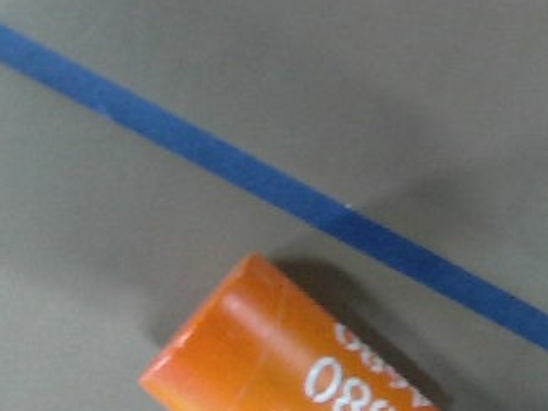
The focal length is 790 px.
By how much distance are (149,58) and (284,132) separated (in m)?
0.04

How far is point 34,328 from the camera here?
0.24m

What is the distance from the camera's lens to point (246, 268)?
0.21m

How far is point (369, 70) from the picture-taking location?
0.23 m

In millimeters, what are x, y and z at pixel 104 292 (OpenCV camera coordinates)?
(-49, 25, 242)

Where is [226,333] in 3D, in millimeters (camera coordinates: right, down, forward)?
(-11, 31, 197)

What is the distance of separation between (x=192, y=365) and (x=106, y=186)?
0.220ft

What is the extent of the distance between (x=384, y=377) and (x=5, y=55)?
14.1 cm

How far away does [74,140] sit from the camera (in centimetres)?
23.8

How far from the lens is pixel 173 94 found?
23.5 centimetres

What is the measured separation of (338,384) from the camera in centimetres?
19.9

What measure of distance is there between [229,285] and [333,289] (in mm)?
46

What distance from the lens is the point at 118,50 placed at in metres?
0.23

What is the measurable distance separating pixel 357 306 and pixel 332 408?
4.6 cm

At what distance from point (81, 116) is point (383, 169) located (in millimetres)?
89

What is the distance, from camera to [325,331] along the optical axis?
20.6cm

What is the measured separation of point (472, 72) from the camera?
22.8 centimetres

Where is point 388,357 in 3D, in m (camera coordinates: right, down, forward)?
(0.035, 0.046, 0.239)
